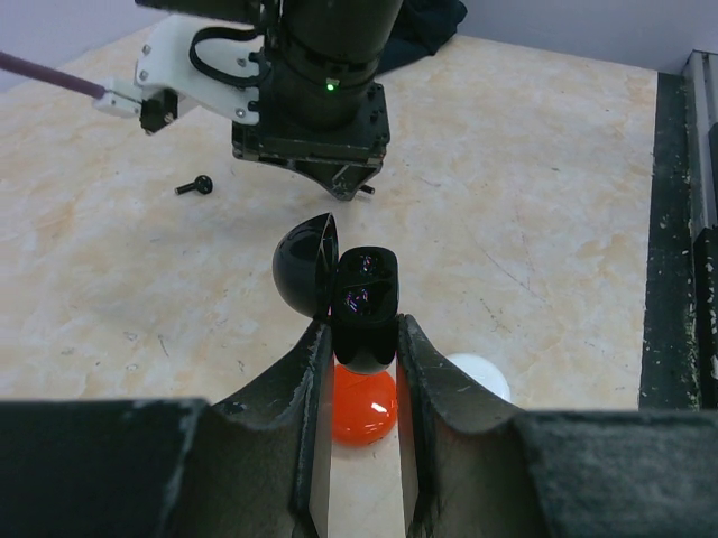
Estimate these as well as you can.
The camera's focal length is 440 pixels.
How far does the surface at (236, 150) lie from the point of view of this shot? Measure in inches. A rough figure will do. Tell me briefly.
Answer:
Roughly 11 inches.
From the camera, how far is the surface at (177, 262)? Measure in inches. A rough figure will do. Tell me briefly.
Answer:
Approximately 13 inches.
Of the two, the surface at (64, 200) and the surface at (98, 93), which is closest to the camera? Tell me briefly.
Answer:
The surface at (98, 93) is the nearer one.
